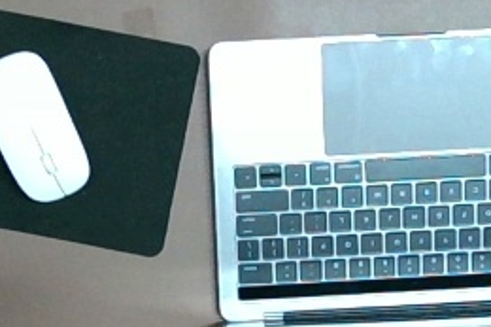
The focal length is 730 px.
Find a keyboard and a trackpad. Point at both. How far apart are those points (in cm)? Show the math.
Keyboard: at (473, 218), depth ≈ 55.6 cm
Trackpad: at (397, 93), depth ≈ 54.7 cm
Gap across the image ≈ 11.1 cm
Depth gap = 55.6 - 54.7 = 0.9 cm
Total distance = √(gap across the image² + depth gap²) = √(11.1² + 0.9²) = 11.1 cm
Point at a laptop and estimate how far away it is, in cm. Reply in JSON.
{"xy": [414, 184], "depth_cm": 55.3}
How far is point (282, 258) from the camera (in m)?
0.559
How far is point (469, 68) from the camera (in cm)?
54.6
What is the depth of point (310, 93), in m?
0.548
